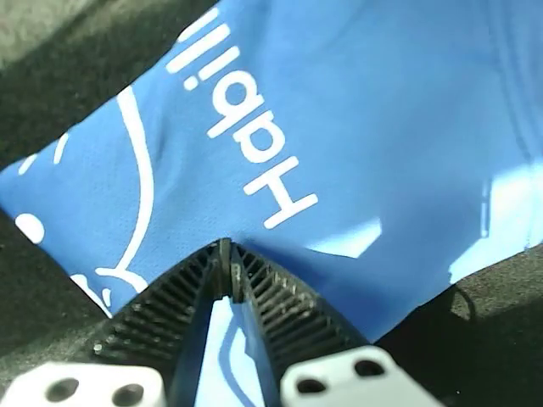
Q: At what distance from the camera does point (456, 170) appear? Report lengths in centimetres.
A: 13.6
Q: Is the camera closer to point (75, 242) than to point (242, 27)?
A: no
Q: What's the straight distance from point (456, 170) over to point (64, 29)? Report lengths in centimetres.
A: 13.9
